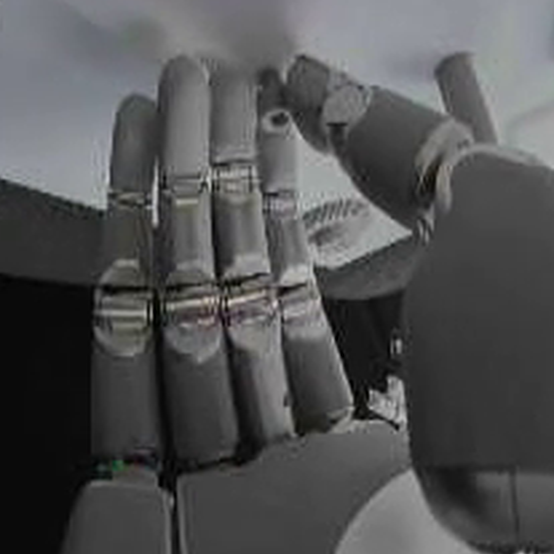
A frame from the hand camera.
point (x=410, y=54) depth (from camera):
12.4 centimetres
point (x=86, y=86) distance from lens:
11.9 centimetres
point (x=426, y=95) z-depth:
14.8 centimetres
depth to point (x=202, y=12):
9.5 centimetres
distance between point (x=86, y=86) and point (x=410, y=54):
12.6 centimetres
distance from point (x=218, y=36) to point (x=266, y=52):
1.8 centimetres
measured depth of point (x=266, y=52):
11.4 centimetres
